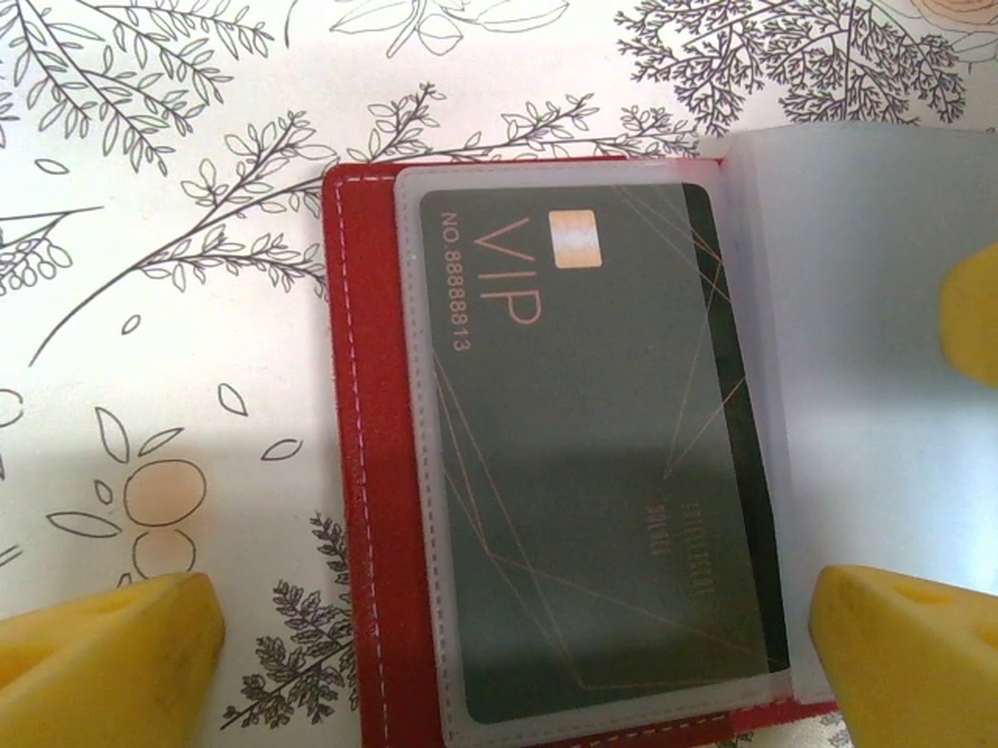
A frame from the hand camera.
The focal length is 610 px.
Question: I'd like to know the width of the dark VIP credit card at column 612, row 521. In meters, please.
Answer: About 0.053m.

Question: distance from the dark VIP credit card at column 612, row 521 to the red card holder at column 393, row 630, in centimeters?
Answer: 3.8cm

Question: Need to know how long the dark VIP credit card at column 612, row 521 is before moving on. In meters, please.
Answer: 0.085m or so.

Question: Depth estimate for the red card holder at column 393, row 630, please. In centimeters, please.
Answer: About 9.1cm.

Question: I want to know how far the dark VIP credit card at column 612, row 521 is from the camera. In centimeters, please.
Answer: Close to 9.7cm.

